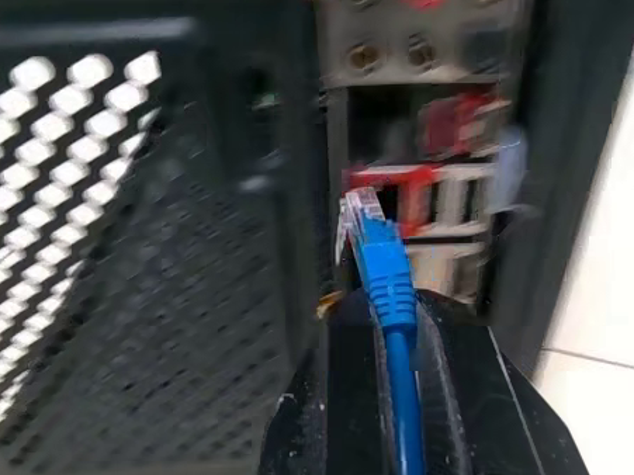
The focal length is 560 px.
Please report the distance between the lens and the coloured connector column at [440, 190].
Maybe 12.6 cm.
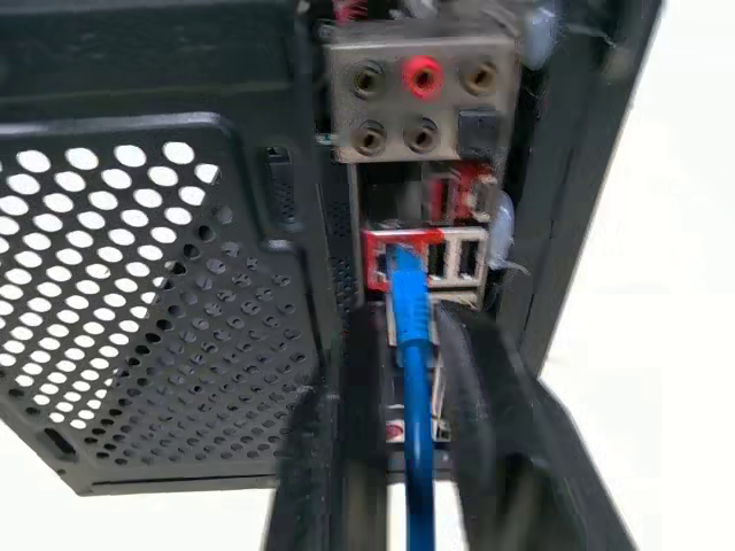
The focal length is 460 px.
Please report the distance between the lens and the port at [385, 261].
Maybe 11.8 cm.
